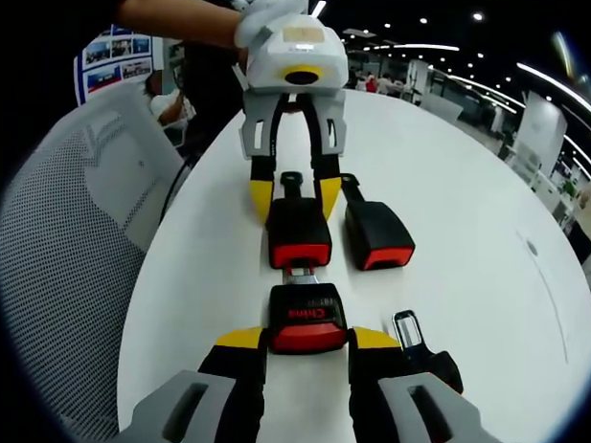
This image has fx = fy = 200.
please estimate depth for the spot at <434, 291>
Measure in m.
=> Around 0.151 metres.
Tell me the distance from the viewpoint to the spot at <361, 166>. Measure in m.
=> 0.314 metres, roughly.
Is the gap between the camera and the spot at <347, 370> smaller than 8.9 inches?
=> Yes
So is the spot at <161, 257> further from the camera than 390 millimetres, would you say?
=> No
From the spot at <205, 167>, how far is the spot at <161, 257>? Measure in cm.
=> Around 18.1 centimetres.
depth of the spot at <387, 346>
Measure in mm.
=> I'd say 74 millimetres.
